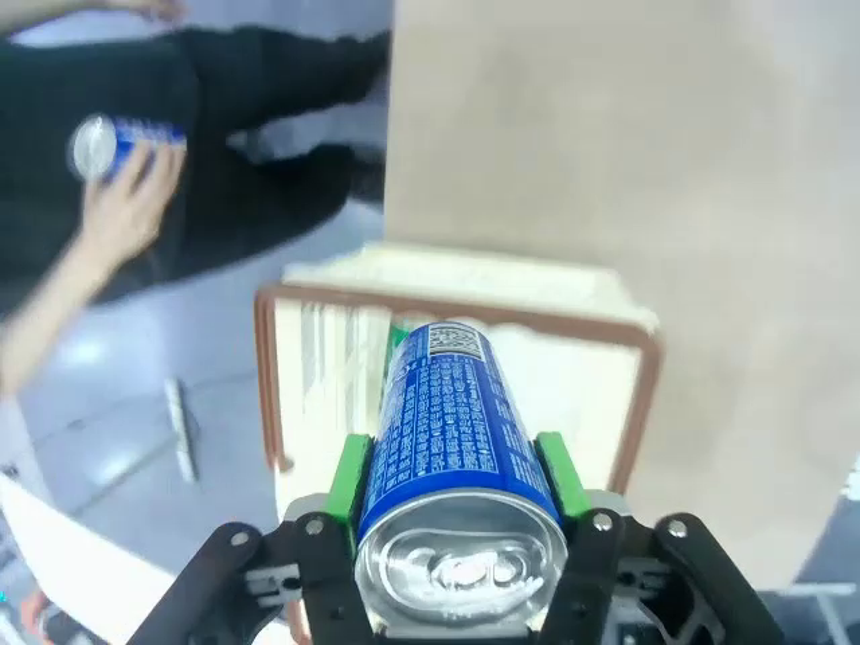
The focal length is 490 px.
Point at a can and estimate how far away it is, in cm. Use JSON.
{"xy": [464, 550], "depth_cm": 9.9}
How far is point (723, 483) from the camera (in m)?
0.46
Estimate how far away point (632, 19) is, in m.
0.36
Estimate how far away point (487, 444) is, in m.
0.12
